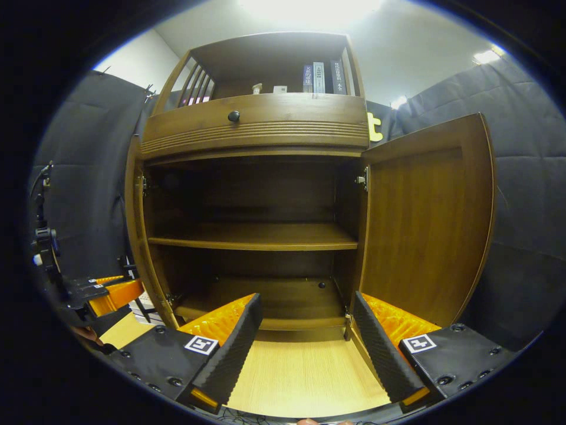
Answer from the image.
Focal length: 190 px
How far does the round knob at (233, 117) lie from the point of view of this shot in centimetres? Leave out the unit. 34.7
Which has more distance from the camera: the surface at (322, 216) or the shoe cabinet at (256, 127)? surface at (322, 216)
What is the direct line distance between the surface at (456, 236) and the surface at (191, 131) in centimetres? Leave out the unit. 51.4
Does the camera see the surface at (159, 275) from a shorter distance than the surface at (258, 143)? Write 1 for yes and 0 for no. 0
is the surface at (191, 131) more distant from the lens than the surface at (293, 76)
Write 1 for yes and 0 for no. 0
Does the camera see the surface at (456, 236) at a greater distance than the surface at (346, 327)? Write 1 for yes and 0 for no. 0
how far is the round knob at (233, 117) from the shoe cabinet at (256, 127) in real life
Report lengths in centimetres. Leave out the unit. 5.8
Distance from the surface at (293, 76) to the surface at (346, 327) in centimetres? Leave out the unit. 114.1
